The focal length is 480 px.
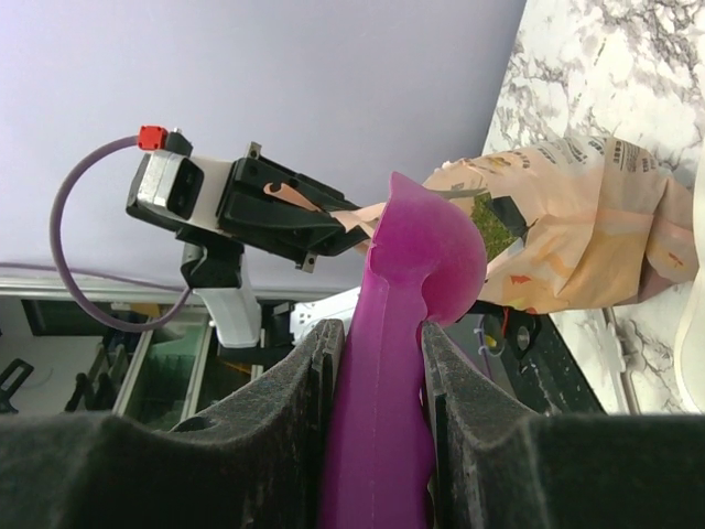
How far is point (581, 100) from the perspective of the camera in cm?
49.9

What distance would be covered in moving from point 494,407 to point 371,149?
2.528ft

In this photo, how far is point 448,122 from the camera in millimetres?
793

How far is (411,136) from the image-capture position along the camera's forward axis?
804 millimetres

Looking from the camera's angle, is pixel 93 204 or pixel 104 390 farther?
pixel 104 390

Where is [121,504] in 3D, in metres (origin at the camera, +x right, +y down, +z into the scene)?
(-0.018, 0.019, 0.039)

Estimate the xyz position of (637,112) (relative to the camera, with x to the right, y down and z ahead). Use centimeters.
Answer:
(26.0, -13.9, 41.2)

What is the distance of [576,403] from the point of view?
0.483 meters

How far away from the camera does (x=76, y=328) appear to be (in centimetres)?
314.2

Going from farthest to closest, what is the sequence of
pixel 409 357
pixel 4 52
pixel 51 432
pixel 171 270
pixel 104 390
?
pixel 104 390 > pixel 171 270 > pixel 4 52 > pixel 409 357 > pixel 51 432

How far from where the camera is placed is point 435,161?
2.739 feet

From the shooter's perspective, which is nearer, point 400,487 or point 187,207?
point 400,487

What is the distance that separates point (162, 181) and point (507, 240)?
245 mm

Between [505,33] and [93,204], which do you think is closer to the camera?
[505,33]

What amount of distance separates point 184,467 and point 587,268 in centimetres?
35.3

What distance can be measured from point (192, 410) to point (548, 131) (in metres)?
2.241

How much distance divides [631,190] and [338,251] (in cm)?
23.7

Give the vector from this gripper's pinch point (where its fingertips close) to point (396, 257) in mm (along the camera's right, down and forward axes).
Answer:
(6, -22, 20)

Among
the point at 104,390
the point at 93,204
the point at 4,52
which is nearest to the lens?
the point at 4,52

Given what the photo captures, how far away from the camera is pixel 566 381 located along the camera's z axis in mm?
503

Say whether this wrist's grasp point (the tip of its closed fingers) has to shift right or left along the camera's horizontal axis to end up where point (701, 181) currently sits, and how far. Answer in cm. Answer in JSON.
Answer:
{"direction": "right", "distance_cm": 13.8}

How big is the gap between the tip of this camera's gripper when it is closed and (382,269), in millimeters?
23

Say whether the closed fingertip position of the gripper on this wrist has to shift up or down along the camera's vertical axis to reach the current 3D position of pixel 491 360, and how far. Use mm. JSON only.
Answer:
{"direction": "down", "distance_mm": 124}

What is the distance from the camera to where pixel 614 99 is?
1.461ft

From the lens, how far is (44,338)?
3.138 metres

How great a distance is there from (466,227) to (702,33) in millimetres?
322

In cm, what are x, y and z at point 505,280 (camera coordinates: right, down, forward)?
(11.9, 1.2, 36.3)
